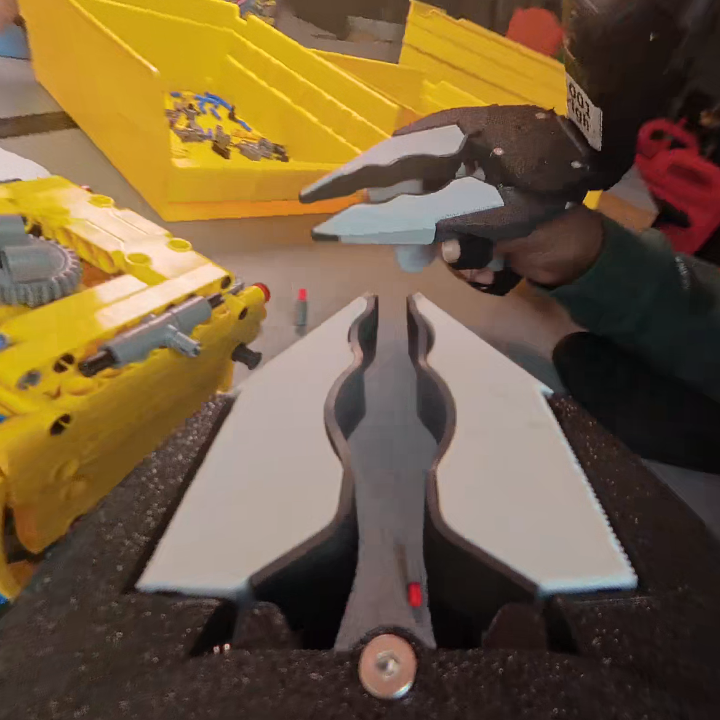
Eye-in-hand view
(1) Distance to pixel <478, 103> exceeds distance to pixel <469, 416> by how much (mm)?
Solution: 517 mm
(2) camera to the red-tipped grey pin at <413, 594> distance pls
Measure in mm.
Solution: 203 mm
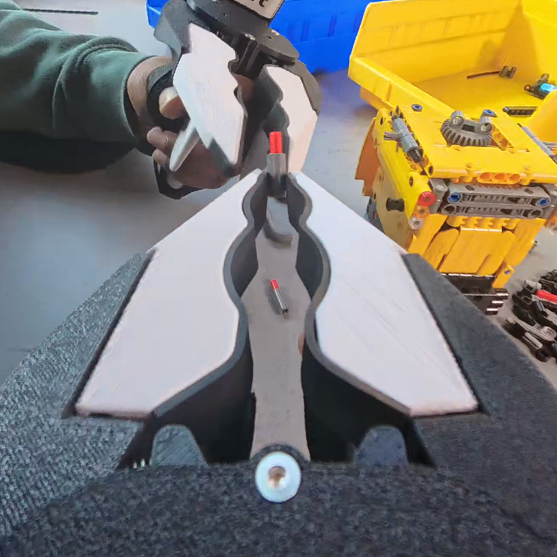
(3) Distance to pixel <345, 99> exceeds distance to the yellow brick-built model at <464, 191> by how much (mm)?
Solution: 270 mm
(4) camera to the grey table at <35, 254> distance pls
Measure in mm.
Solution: 274 mm
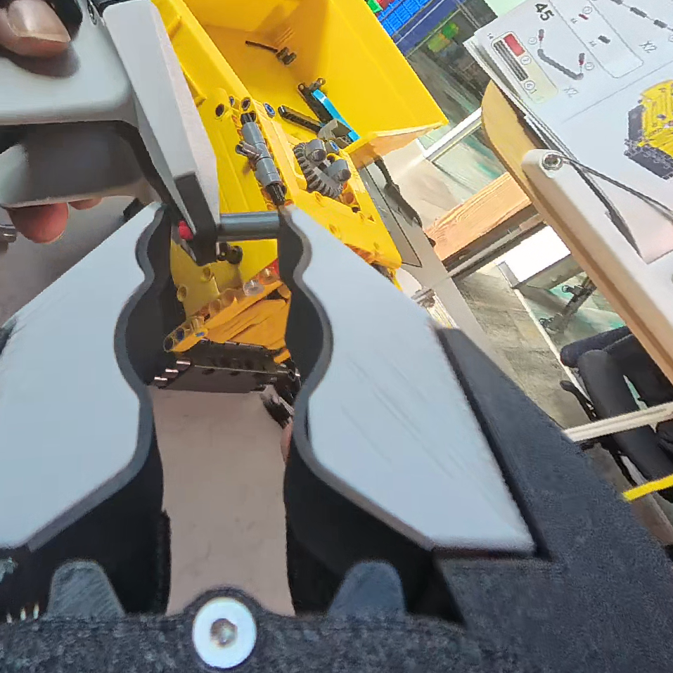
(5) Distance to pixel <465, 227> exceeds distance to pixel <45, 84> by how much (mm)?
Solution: 2599 mm
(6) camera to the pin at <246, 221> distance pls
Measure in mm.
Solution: 133 mm
